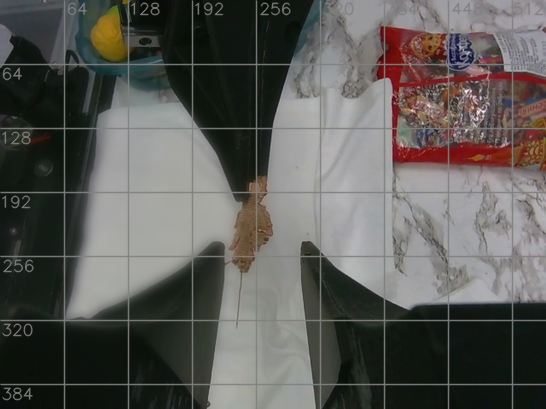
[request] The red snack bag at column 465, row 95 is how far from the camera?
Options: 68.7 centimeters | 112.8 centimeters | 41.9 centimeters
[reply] 41.9 centimeters
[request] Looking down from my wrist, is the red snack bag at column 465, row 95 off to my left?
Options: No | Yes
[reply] No
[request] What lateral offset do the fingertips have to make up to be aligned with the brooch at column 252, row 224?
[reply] 0.5 centimeters left
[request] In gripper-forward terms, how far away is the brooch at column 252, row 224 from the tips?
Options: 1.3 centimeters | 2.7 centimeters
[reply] 1.3 centimeters
